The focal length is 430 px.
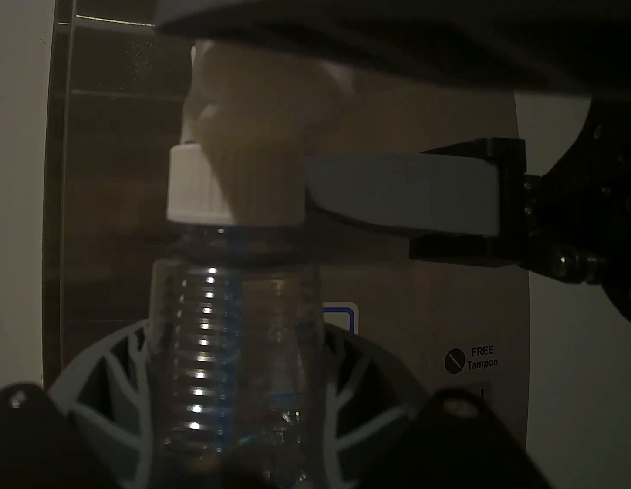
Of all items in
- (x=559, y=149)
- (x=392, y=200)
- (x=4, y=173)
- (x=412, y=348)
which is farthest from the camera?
(x=559, y=149)

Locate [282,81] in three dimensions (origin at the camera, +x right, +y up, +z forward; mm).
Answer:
(-6, 33, 85)

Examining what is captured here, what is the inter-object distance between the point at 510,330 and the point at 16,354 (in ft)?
1.018

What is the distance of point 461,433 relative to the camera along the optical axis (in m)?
0.077

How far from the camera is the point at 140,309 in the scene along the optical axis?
0.210m

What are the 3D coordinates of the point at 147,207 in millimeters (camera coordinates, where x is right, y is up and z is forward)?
(-86, 18, 212)

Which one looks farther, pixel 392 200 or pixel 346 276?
pixel 346 276

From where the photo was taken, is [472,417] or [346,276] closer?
[472,417]

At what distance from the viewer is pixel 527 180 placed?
14.2 centimetres

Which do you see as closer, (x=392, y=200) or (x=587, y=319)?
(x=392, y=200)

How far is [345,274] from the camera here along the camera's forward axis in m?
0.256

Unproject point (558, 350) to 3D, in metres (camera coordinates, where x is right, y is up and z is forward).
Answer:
(0.227, -0.099, 0.406)

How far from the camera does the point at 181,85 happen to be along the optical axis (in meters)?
0.218

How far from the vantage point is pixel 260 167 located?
8.8 centimetres

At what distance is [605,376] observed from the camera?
43.8cm

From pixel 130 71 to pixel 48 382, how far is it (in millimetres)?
173

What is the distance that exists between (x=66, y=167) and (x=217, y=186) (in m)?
0.152

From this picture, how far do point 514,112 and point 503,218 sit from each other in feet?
0.702

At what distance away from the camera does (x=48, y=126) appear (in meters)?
0.198

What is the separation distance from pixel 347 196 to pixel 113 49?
0.163 m

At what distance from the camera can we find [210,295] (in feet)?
0.297

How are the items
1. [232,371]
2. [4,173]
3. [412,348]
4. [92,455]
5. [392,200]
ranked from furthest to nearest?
[412,348], [4,173], [392,200], [232,371], [92,455]

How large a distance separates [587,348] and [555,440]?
93mm
